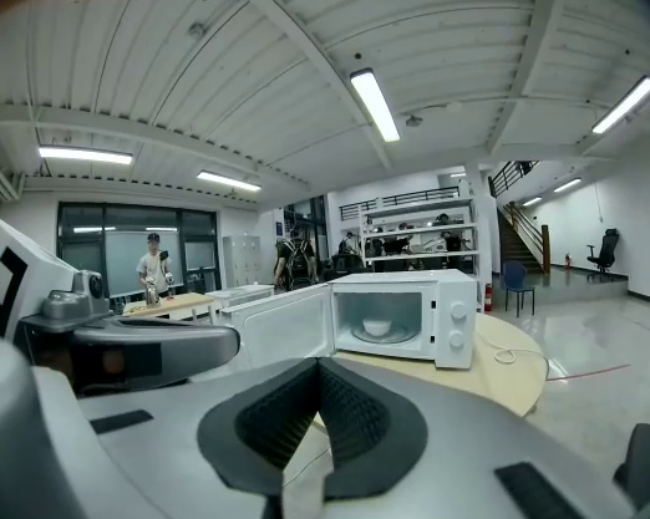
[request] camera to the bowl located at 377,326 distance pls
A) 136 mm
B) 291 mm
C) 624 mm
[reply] C)
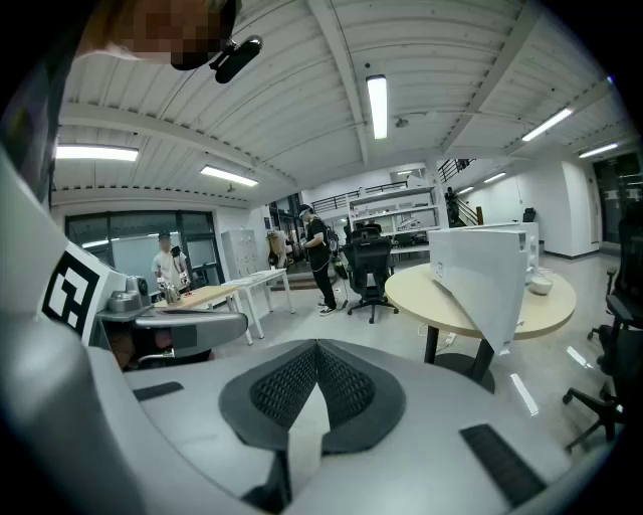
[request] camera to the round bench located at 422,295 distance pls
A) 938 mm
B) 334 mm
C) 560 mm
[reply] C)
